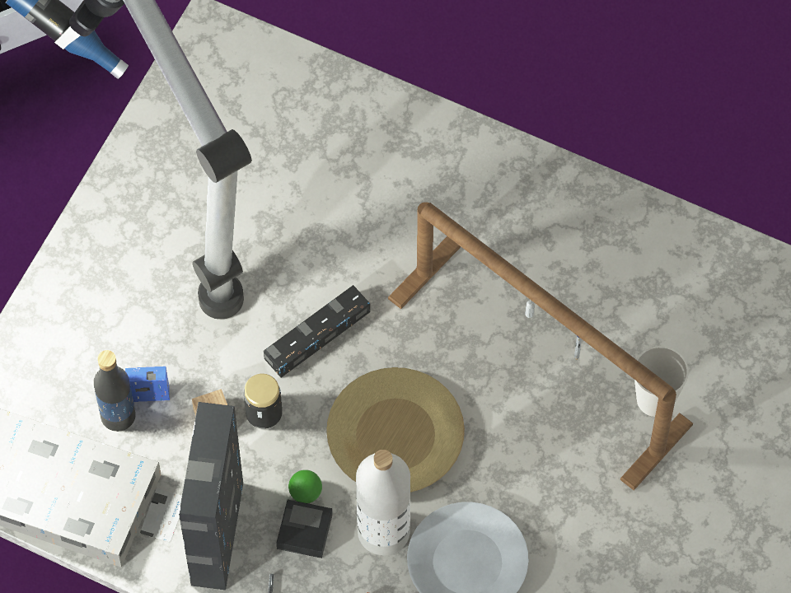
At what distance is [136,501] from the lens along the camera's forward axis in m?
5.124

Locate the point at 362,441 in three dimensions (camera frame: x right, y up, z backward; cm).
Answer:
(-5.7, -24.6, -522.8)

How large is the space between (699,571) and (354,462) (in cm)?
60.8

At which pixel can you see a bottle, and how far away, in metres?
(114, 394), 5.111 metres

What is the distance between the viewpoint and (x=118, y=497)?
201.86 inches

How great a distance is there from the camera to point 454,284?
17.596 ft

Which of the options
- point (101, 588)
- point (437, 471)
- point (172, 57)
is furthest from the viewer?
point (101, 588)

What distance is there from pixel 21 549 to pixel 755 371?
1.575m

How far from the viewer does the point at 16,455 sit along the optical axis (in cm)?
516.2

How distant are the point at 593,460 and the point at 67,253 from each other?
994 millimetres

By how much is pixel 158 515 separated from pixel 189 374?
265mm

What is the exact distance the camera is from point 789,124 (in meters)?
6.428

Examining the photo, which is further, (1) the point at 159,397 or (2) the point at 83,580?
(2) the point at 83,580

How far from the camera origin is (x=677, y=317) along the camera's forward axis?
5335mm

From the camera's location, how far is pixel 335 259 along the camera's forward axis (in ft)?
17.666

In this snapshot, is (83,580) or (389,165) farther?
(83,580)

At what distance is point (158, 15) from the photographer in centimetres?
493.8

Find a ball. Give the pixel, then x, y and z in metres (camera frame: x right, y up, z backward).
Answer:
(305, 486), at (-0.151, -0.317, -5.137)

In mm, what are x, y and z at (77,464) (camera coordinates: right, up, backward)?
(-532, -282, -5154)
